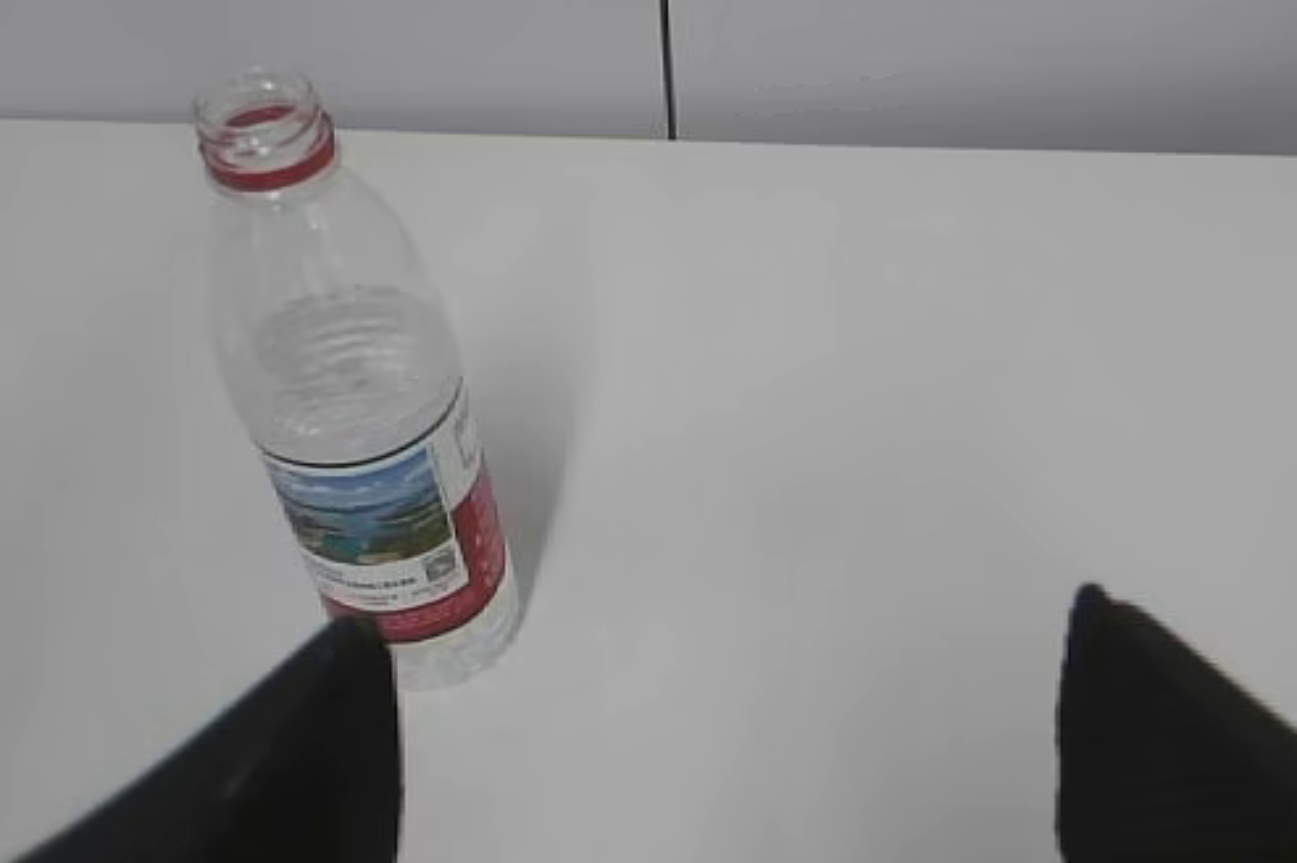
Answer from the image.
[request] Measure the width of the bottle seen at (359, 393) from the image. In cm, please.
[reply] 6.1 centimeters.
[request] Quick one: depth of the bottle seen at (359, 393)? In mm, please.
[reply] 351 millimeters.
